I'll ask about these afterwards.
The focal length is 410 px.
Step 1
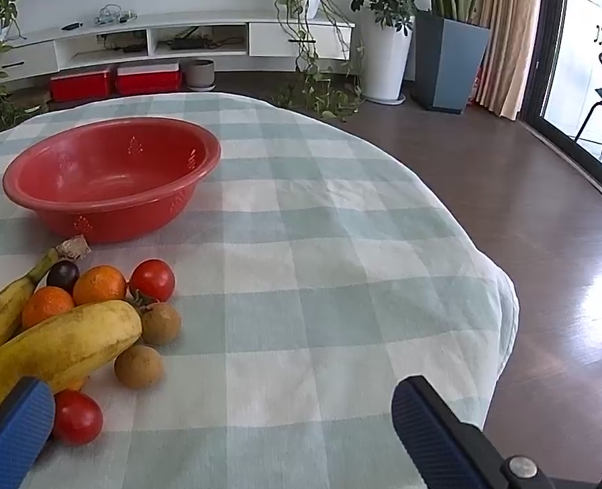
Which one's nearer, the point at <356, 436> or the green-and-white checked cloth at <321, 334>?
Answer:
the point at <356, 436>
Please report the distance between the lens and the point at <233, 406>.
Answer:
20.2cm
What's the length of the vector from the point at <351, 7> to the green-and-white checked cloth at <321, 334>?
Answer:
215.6cm
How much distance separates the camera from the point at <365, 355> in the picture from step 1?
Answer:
23.9cm
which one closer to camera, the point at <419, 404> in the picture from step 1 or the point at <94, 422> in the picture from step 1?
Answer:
the point at <419, 404> in the picture from step 1
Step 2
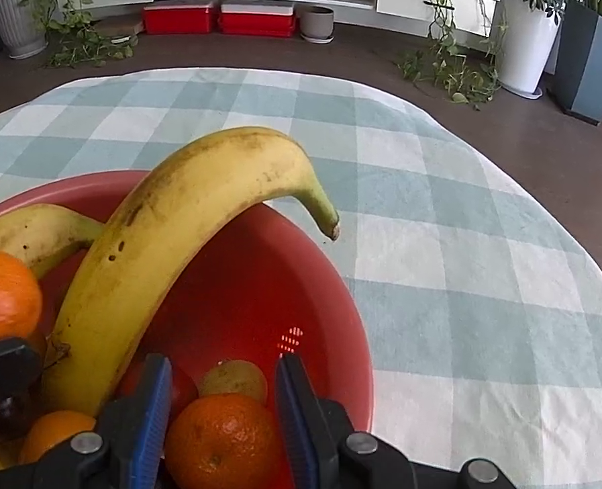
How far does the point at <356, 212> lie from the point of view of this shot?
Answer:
25.4cm
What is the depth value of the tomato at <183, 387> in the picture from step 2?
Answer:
14.0cm
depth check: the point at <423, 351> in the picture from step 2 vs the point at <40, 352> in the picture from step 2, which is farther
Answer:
the point at <423, 351> in the picture from step 2
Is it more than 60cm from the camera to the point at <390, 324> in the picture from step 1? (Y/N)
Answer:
N
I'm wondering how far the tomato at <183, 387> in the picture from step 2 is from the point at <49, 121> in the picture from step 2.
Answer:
30.3cm
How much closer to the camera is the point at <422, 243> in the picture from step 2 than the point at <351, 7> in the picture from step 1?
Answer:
169.5cm
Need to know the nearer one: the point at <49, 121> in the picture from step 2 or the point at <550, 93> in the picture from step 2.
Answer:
the point at <49, 121> in the picture from step 2
